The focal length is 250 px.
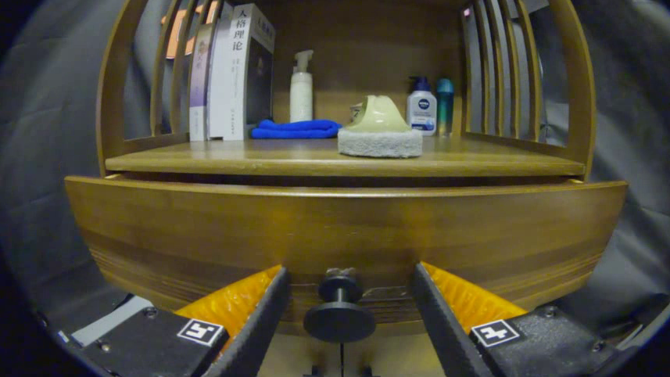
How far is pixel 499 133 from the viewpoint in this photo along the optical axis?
350mm

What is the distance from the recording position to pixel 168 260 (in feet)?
0.518

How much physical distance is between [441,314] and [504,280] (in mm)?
110

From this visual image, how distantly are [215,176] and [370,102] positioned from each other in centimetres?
14.9

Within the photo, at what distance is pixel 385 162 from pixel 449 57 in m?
0.461

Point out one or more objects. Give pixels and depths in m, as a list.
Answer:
- round dark knob (339, 313): 0.115 m
- pale green handle (381, 124): 0.192 m
- wooden countertop (287, 161): 0.185 m
- teal bottle (445, 103): 0.466 m
- folded blue cloth (296, 129): 0.384 m
- white pump bottle (301, 87): 0.448 m

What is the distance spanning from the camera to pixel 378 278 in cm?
15.3

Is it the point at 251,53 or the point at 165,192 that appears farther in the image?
the point at 251,53

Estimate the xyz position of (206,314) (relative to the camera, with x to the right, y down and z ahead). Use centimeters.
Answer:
(-5.9, 6.6, 8.7)

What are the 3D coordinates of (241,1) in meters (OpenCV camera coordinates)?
(-0.230, -0.477, 0.384)

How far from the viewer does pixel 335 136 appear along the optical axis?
386 mm

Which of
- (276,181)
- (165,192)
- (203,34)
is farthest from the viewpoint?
(203,34)

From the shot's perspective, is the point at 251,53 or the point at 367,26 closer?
the point at 251,53

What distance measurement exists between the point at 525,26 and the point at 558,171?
0.257 metres

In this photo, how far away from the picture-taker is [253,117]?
40.1cm

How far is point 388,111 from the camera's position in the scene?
19.7 cm

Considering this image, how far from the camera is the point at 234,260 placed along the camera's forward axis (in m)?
0.153

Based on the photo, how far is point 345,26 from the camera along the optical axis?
1.437ft
